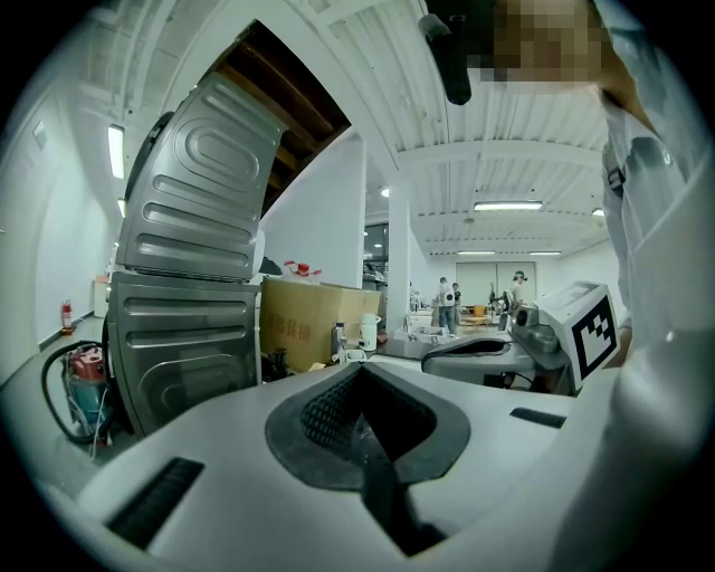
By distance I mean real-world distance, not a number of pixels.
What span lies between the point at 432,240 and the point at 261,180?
498.8 cm

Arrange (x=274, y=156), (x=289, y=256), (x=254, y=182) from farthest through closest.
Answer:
(x=289, y=256)
(x=274, y=156)
(x=254, y=182)

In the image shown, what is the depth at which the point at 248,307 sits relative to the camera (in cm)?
59.9

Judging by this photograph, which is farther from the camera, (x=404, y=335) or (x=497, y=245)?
(x=497, y=245)

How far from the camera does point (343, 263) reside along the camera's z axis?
1.388m

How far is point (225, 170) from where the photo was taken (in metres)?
0.457

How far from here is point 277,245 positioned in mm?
1805

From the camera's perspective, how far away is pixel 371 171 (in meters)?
2.850

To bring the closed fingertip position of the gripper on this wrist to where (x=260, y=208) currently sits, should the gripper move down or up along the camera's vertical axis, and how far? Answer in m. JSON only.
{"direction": "up", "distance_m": 0.366}

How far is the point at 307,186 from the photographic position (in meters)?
1.692

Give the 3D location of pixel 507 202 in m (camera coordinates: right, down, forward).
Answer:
(2.306, -1.228, 1.938)

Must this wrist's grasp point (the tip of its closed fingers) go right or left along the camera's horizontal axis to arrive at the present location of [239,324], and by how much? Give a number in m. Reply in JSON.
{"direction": "left", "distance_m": 0.462}

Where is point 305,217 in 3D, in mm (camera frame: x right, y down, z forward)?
(-539, -676, 1642)

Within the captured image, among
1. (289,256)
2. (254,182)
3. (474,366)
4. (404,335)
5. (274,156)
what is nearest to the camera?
(474,366)

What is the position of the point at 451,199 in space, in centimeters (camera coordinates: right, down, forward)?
(179.5, -158.6, 278.4)

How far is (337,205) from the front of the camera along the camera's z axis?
4.815ft

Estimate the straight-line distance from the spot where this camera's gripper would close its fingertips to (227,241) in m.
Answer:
0.653

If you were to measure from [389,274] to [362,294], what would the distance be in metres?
1.265

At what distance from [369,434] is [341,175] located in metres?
1.835

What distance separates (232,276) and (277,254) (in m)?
1.361

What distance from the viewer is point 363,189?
1.437m

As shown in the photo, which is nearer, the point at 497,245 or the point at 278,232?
the point at 278,232

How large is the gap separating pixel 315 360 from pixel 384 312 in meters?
1.479

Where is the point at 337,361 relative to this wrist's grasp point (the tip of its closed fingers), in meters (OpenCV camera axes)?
(-0.086, 0.261, 0.522)

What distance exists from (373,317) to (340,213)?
1027mm

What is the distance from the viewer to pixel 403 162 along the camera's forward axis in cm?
182.9

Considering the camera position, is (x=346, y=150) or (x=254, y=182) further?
(x=346, y=150)
